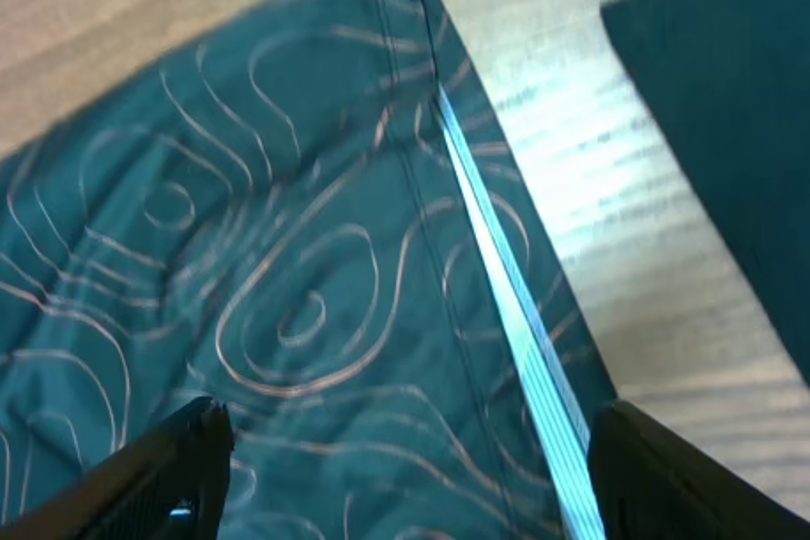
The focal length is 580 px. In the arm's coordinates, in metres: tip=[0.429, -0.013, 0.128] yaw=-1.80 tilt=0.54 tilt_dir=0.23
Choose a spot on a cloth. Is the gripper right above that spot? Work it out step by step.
Cloth: at (211, 246)
Going straight down, the gripper lands at: (498, 325)
Gap right in the picture ~ -0.131 m
Gap up in the picture ~ 0.030 m
Picture right, in the arm's axes = (cos(yaw), sin(yaw)) = (cos(-1.80), sin(-1.80)) = (-0.227, -0.974)
Picture up, in the arm's axes = (-sin(yaw), cos(yaw)) = (0.974, -0.227)
Move = gap right * picture right + gap up * picture up = -0.131 * (-0.227, -0.974) + 0.030 * (0.974, -0.227) = (0.059, 0.121) m
Goal = tip + move = (0.429, -0.013) + (0.059, 0.121) = (0.488, 0.108) m
Length of the move = sqrt(0.059**2 + 0.121**2) = 0.135 m
Lined up (within 0.02 m)? 0.135 >= 0.02, so no
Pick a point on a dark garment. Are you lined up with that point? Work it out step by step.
Dark garment: at (796, 45)
Going straight down, the gripper lands at: (498, 325)
Gap right in the picture ~ 0.103 m
Gap up in the picture ~ 0.100 m
Picture right, in the arm's axes = (cos(yaw), sin(yaw)) = (cos(-1.80), sin(-1.80)) = (-0.227, -0.974)
Picture up, in the arm's axes = (-sin(yaw), cos(yaw)) = (0.974, -0.227)
Move = gap right * picture right + gap up * picture up = 0.103 * (-0.227, -0.974) + 0.100 * (0.974, -0.227) = (0.074, -0.123) m
Goal = tip + move = (0.429, -0.013) + (0.074, -0.123) = (0.503, -0.136) m
Length of the move = sqrt(0.074**2 + (-0.123)**2) = 0.144 m
Lined up (within 0.02 m)? 0.144 >= 0.02, so no
